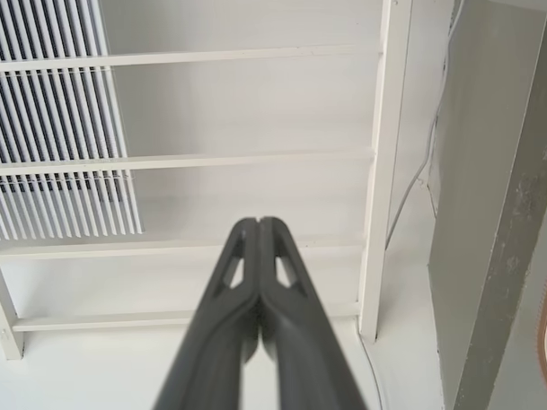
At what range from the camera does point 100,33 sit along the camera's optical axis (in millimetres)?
763

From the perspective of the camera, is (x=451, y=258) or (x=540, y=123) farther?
(x=451, y=258)

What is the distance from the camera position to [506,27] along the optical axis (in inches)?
28.19

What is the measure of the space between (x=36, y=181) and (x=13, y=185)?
0.167 ft

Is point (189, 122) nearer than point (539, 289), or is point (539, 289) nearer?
point (539, 289)

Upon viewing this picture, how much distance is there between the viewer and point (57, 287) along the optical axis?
3.455 feet

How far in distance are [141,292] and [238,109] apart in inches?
19.67

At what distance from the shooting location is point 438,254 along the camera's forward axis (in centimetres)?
104.5

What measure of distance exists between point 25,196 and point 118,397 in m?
0.502

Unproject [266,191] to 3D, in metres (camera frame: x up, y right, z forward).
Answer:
(0.035, -0.018, 1.128)

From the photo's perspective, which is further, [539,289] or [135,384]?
[135,384]

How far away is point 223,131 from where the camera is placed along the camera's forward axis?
1063 mm

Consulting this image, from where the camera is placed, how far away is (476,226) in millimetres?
853

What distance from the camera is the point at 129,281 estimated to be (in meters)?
1.068

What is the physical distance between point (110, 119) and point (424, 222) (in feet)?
2.597

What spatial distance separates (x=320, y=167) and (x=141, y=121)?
0.449 meters

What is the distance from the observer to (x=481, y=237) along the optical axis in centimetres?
83.4

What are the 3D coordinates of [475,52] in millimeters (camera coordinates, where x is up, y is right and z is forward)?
(280, 370, 820)

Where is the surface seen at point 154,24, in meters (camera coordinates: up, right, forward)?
(0.394, -0.257, 0.935)

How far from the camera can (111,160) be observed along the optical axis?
0.834m

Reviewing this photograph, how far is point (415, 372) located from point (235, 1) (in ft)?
3.045
